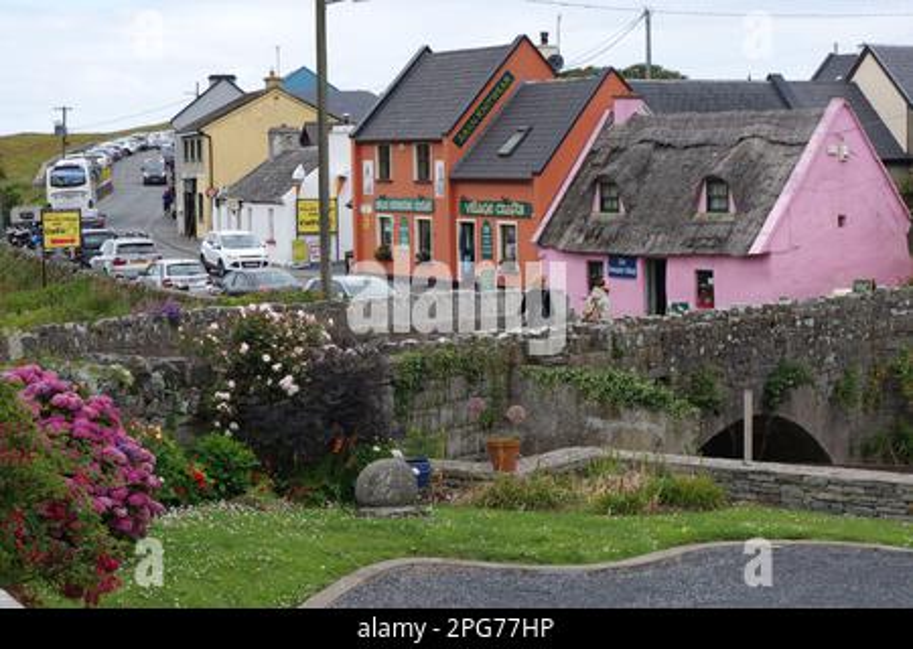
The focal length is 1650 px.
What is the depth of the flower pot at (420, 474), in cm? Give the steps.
Edge pixels: (416, 457), (428, 486)
Physical size ≈ 33.9 cm
Size in the image = sqrt((428 - 416)^2 + (486 - 457)^2) = 31 px
Distance from the camera = focal length * physical size / size in the image = 1650 * 33.9 / 31 = 1804.4 cm
